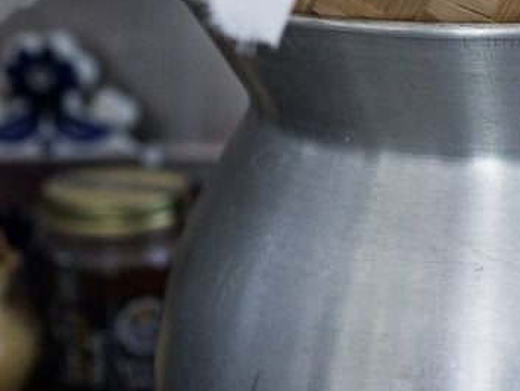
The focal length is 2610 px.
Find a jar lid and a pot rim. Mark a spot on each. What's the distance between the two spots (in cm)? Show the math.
Jar lid: pixel (112, 199), depth ≈ 116.9 cm
Pot rim: pixel (448, 28), depth ≈ 75.8 cm
Difference across the image ≈ 16.8 cm
Depth difference = 116.9 − 75.8 = 41.1 cm
Distance = √(difference across the image² + depth difference²) = √(16.8² + 41.1²) = 44.4 cm
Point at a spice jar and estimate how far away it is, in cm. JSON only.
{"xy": [108, 289], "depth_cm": 117.5}
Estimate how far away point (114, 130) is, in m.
1.315
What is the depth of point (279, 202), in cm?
82.7
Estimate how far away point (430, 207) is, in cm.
79.5
